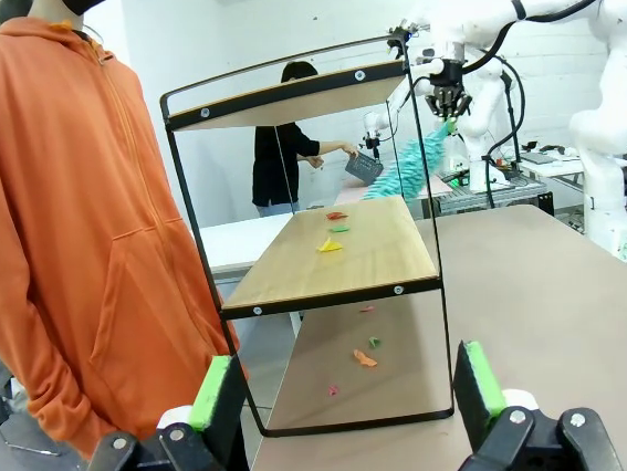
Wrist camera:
The camera depth at the spot at [40, 199] is 16.4 inches.
The distance separating the spot at [296, 419] and the spot at [283, 14] is roughly 145.3 inches.
The range from the camera to the spot at [105, 315] is 18.8 inches.
Along the camera's viewing axis, the spot at [296, 419] is 16.4 inches out.
In camera coordinates, the spot at [283, 14] has a depth of 130.9 inches.
